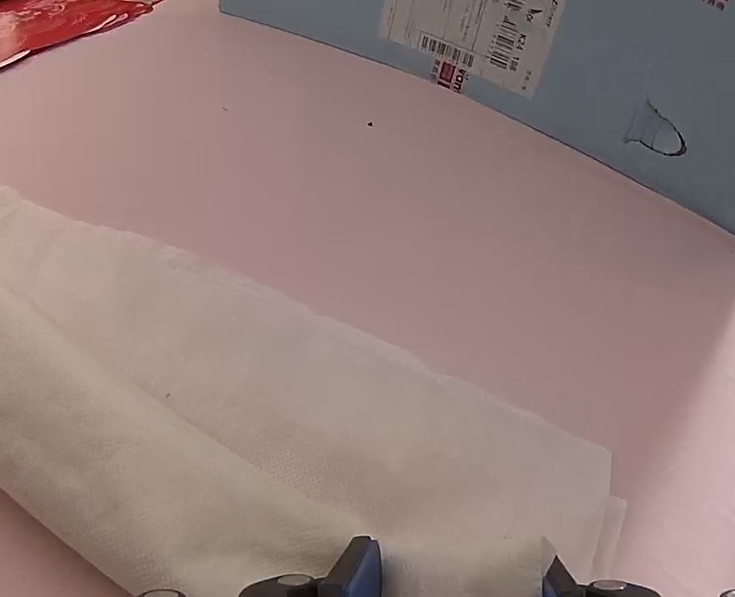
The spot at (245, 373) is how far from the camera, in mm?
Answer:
201 mm
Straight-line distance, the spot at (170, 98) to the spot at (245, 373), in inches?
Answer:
9.4 in
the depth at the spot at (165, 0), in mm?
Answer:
534 mm
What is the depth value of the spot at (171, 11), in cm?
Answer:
50.2 cm
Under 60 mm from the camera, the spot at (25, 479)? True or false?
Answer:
false
